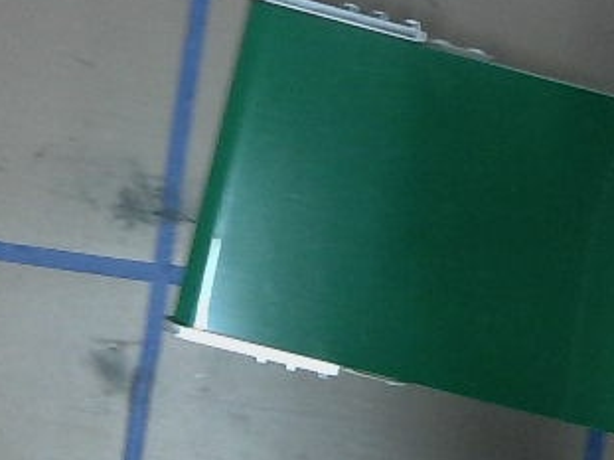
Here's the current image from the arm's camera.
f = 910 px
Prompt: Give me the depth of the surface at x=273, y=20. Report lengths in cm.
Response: 40.9 cm

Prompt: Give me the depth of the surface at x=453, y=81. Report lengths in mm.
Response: 409 mm

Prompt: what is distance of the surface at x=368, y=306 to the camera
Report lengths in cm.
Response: 41.7 cm

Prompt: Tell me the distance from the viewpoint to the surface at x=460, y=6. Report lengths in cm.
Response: 47.4 cm

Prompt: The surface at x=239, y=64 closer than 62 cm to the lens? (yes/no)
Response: yes

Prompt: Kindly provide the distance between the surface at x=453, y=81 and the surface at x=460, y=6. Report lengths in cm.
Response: 8.4 cm

